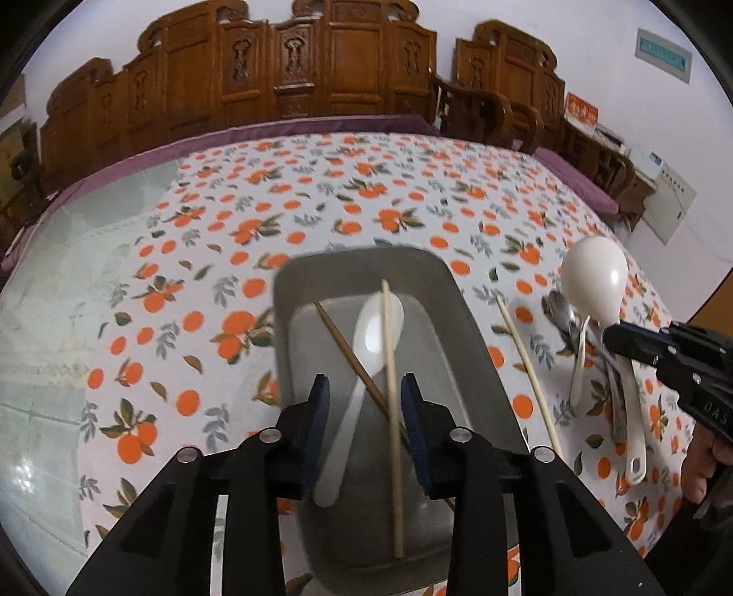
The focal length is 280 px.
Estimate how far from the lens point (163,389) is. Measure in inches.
6.8 inches.
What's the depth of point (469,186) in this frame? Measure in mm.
I'd say 395 millimeters.
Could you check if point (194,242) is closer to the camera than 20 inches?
yes
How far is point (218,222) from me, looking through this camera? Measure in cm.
About 29.5 centimeters.
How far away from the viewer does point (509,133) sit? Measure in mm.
It's roughly 585 millimeters from the lens.
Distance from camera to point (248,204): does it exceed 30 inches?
no
